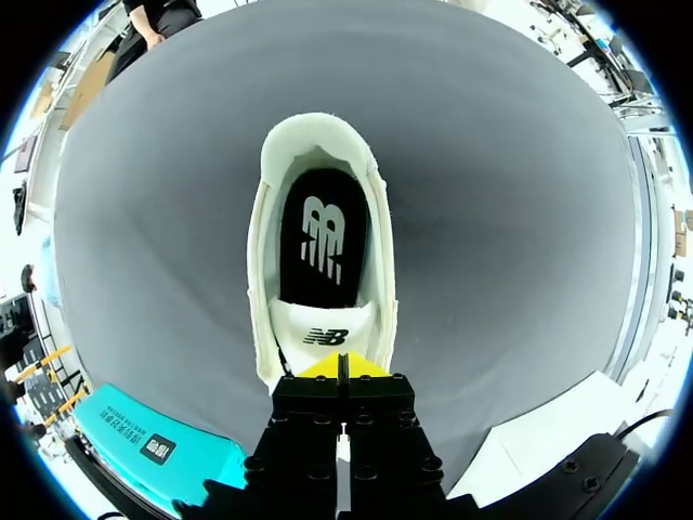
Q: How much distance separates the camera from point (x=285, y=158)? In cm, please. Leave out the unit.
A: 9.6
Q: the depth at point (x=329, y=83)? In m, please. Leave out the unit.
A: 0.171
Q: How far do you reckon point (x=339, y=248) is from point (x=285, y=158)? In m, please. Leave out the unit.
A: 0.075
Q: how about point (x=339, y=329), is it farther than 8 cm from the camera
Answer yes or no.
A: yes
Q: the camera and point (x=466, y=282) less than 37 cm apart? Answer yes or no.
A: yes
